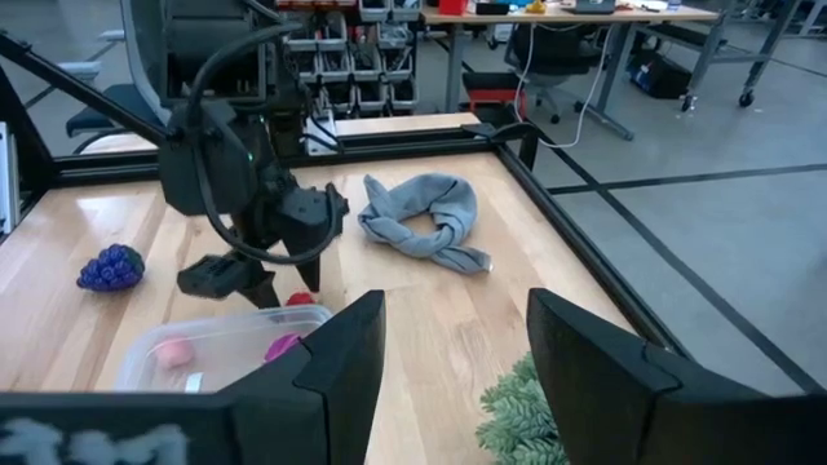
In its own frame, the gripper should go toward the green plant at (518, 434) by 0.049 m to the right and 0.139 m down.
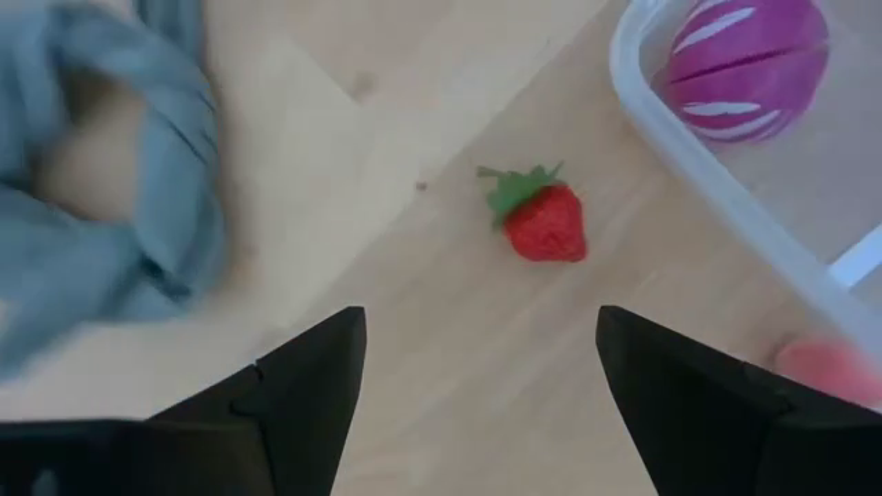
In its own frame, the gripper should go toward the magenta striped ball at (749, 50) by 0.084 m to the right and 0.068 m up.
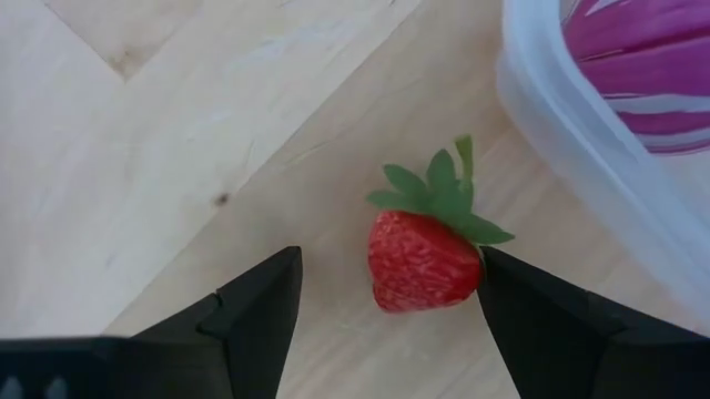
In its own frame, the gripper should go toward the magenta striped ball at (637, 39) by 0.044 m to the right and 0.062 m up.
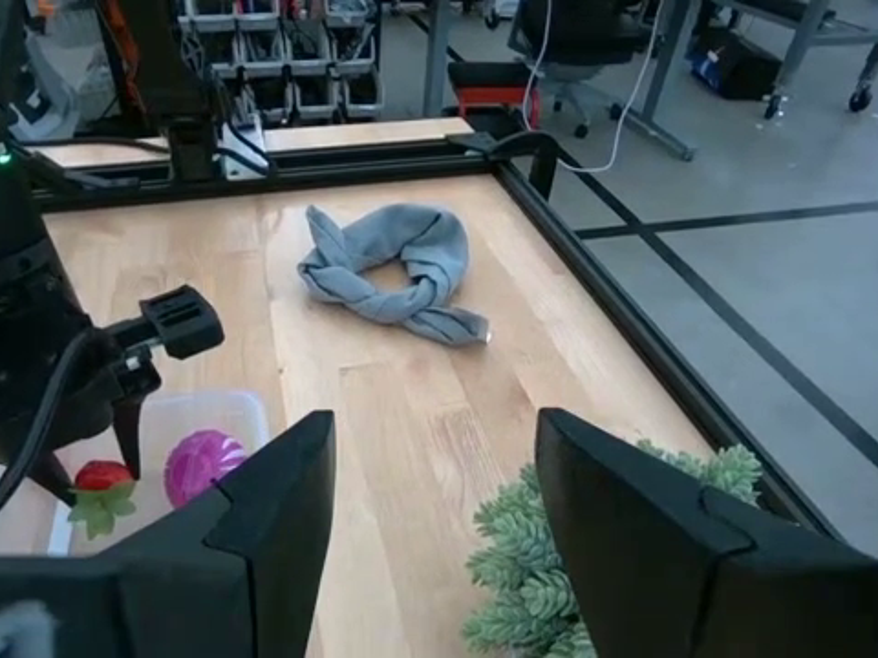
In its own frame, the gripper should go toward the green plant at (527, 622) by 0.049 m to the right and 0.138 m down.
